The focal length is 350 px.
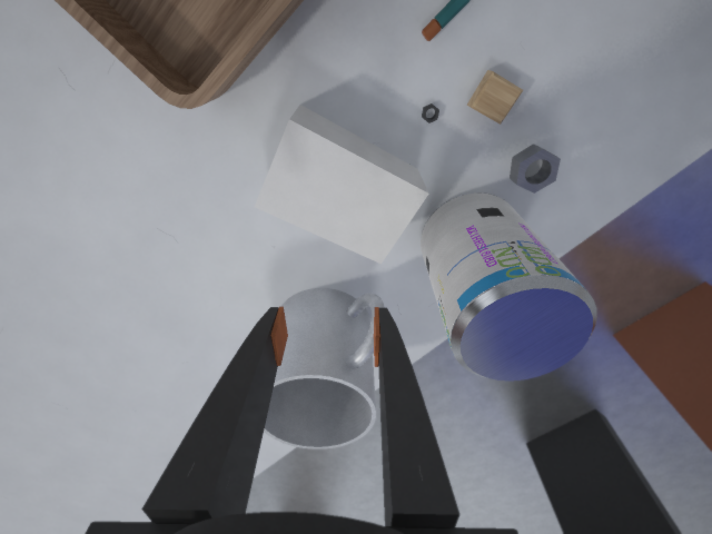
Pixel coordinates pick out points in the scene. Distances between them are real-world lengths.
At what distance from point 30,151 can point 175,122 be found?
4.06 inches

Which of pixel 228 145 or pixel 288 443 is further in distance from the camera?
pixel 288 443

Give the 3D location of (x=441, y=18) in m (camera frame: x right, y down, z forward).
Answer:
(0.046, -0.134, 0.190)

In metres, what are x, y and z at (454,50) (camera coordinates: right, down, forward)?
(0.057, -0.126, 0.205)

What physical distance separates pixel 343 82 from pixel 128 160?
0.505ft

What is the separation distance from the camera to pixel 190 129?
0.228m

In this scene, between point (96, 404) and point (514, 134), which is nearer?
point (514, 134)

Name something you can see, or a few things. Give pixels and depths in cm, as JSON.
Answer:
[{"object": "mug", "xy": [325, 356], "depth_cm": 23.8}, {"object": "nut", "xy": [435, 115], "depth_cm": 22.1}, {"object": "can", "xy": [503, 290], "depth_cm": 16.6}, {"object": "block", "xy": [494, 97], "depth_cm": 20.7}]

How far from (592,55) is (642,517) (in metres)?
1.616

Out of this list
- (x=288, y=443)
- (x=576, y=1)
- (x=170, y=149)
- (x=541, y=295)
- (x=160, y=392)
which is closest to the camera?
(x=541, y=295)

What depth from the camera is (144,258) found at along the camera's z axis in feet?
0.928

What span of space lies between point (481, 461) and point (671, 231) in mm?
1295

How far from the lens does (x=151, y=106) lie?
0.220 meters

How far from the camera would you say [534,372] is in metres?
0.196

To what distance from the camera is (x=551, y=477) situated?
57.90 inches

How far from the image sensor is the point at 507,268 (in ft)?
0.568

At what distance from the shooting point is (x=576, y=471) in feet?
4.638

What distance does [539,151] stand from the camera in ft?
0.734
